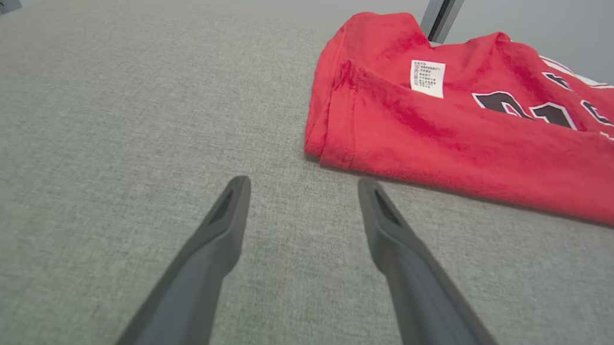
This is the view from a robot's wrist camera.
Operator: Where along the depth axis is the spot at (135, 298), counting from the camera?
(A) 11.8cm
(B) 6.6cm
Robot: (A) 11.8cm
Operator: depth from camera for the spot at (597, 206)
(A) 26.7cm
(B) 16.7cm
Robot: (B) 16.7cm
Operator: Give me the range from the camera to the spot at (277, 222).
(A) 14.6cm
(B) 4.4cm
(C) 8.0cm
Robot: (A) 14.6cm
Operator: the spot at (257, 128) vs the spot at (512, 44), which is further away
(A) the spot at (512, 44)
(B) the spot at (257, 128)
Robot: (A) the spot at (512, 44)
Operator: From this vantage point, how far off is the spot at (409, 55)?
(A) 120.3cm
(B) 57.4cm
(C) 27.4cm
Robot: (C) 27.4cm
